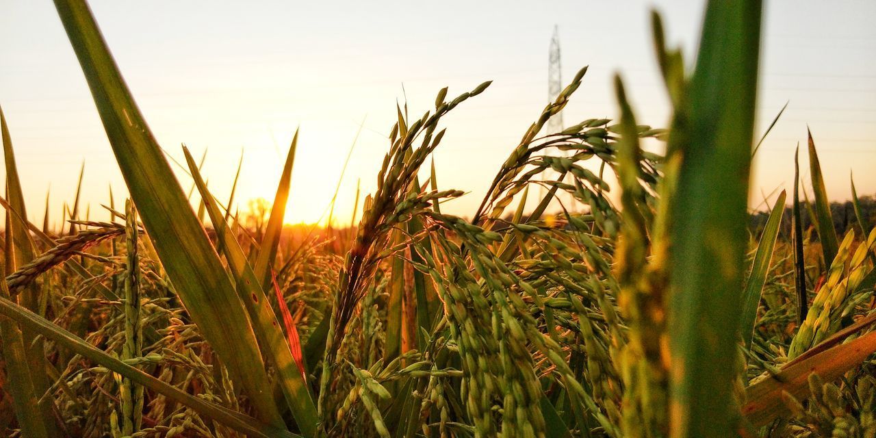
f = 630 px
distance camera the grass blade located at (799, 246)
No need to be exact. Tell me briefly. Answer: 59 centimeters from the camera.
